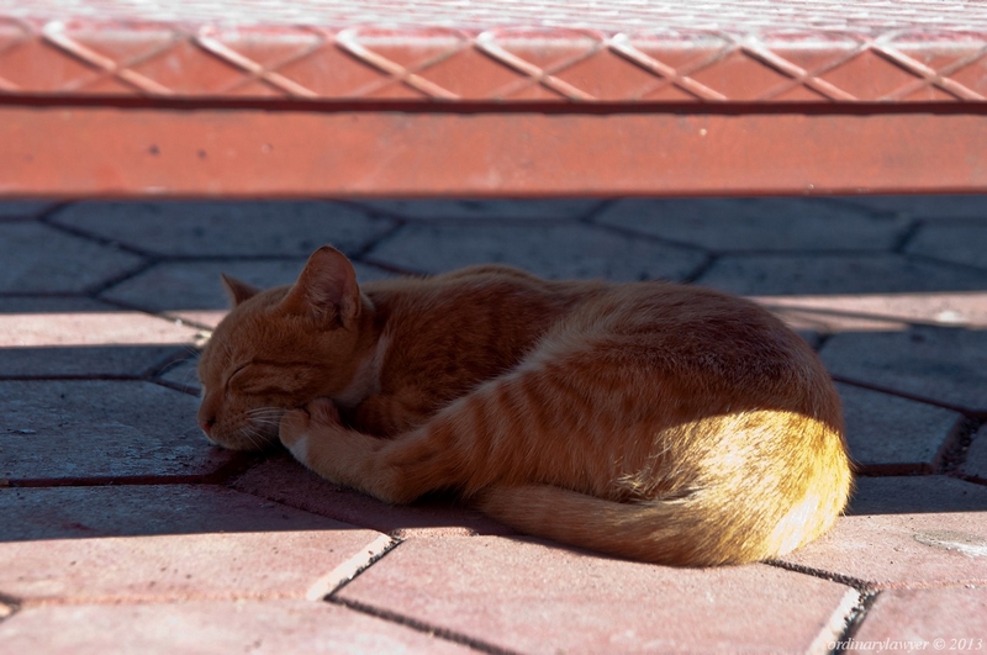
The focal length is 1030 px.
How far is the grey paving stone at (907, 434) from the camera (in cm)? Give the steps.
Opposite edges: (836, 387), (962, 417)
True size ≈ 34.4 cm
Size in pixels = sqrt((962 - 836)^2 + (417 - 387)^2) = 130 px
Distance from the camera = focal length * true size / size in pixels = 1030 * 34.4 / 130 = 272.6 cm
